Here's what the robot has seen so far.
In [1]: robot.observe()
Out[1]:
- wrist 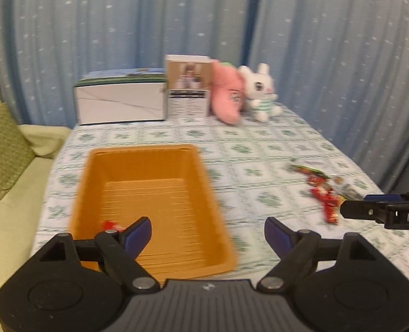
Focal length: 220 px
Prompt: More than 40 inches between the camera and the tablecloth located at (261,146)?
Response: Nope.

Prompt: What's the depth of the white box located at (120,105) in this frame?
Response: Close to 23.1 inches.

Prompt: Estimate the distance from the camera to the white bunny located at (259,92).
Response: 25.7 inches.

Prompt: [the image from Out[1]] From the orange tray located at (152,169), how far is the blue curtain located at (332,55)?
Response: Close to 37.0 inches.

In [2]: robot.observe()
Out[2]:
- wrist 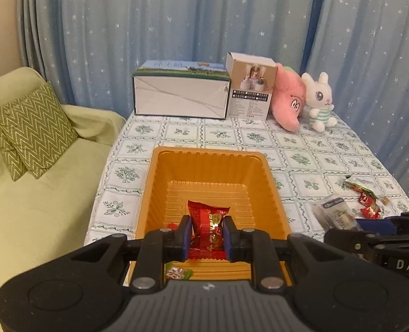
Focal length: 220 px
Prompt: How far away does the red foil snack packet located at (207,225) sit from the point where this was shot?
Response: The red foil snack packet located at (207,225) sits about 5.5 inches away.

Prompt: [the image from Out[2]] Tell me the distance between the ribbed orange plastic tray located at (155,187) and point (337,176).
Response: About 17.4 inches apart.

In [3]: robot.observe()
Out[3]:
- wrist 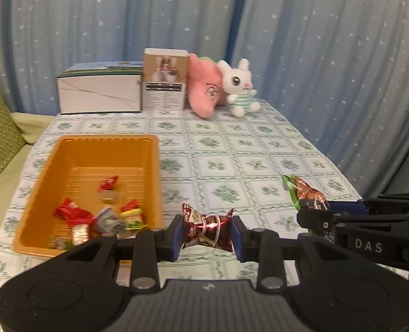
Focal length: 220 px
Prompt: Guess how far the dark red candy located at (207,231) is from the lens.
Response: Around 5.7 inches.

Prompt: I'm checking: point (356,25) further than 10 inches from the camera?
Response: Yep.

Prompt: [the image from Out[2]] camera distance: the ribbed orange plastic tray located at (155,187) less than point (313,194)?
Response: Yep.

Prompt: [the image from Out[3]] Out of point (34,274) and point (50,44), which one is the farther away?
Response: It would be point (50,44).

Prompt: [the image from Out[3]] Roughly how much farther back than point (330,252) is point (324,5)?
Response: Point (324,5) is 22.6 inches farther back.

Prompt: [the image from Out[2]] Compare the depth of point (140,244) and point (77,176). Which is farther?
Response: It's point (77,176).

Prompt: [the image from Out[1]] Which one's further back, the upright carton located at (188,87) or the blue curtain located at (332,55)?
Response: It's the blue curtain.

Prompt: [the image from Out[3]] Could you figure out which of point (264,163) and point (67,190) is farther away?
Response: Point (264,163) is the farther one.

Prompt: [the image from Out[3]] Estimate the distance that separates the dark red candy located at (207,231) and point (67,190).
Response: My estimate is 13.6 inches.

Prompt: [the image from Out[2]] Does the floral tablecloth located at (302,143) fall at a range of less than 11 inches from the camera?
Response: Nope.

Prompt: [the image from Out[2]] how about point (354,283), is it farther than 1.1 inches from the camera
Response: Yep.

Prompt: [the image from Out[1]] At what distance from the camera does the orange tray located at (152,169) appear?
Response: 16.8 inches, roughly.

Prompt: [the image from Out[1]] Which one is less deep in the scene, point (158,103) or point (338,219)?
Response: Point (338,219) is closer.

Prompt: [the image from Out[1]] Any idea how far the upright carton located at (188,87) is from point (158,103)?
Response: It comes to 3.9 inches.

